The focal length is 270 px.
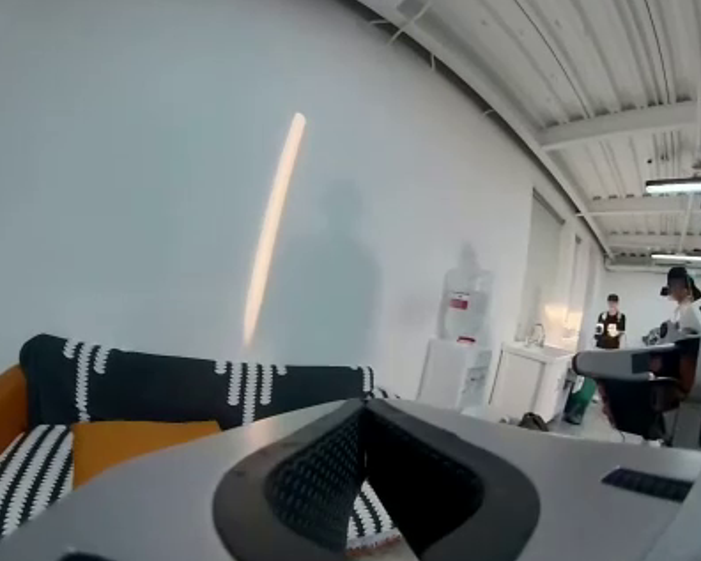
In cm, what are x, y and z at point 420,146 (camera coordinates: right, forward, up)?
(42.6, 149.9, 82.8)

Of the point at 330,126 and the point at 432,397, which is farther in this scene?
the point at 432,397

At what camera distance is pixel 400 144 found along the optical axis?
1.424 m

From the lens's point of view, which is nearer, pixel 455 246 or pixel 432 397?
pixel 432 397

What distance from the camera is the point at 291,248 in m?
1.161

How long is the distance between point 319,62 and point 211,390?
1.595 m

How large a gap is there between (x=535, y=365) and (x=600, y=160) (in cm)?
238.2

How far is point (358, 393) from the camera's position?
4.262 feet

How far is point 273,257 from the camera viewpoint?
1.126 m

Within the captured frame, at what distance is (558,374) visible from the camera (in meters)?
1.962

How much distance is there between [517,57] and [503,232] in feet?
4.576

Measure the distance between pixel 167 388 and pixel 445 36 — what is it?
2460 mm

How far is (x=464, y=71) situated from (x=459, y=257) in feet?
4.365

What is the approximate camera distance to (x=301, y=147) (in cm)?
113.8

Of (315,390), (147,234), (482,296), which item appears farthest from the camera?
(482,296)

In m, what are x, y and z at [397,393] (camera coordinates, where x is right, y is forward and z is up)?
(0.284, 1.565, -0.699)

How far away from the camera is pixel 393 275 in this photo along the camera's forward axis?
1468 millimetres

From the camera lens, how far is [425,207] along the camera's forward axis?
1554 mm

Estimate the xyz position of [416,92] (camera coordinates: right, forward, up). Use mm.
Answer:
(418, 1462, 1203)

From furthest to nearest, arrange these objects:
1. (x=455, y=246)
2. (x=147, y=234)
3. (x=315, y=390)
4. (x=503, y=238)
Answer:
1. (x=503, y=238)
2. (x=455, y=246)
3. (x=315, y=390)
4. (x=147, y=234)

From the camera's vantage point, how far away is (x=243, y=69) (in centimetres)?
95.5

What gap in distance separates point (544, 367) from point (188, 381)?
2.417 m

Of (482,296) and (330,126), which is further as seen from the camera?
(482,296)
